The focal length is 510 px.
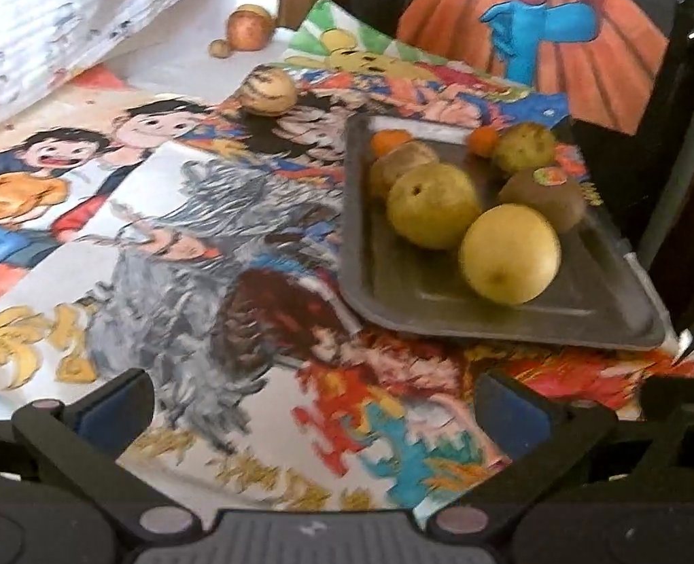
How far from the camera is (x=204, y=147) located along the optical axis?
36.9 cm

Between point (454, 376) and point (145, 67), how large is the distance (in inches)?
19.84

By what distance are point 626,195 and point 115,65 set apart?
113.7 cm

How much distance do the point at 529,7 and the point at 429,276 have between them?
843mm

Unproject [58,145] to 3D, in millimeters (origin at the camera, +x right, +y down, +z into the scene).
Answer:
(-232, -108, 347)

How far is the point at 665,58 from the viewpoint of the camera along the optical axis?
2.876 feet

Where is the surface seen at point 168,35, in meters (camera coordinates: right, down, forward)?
(-0.223, -0.309, 0.551)

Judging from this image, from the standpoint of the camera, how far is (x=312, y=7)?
27.67 inches

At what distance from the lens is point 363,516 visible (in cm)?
6.1

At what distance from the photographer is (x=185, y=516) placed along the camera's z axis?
0.193 ft

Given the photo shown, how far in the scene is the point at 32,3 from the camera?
0.283m

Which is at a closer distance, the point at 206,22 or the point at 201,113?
the point at 201,113

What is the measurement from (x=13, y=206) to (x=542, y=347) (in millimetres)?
330

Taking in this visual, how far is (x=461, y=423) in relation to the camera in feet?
0.698

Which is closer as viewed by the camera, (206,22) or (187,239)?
(187,239)

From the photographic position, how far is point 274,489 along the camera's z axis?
6.31 inches

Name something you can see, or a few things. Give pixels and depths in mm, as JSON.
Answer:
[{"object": "dark metal tray", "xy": [569, 317], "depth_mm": 281}, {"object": "sticker", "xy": [550, 177], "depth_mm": 326}, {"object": "reddish apple", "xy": [249, 28], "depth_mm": 621}, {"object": "orange dress", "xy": [600, 75], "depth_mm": 925}]

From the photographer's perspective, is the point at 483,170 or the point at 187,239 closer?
the point at 187,239
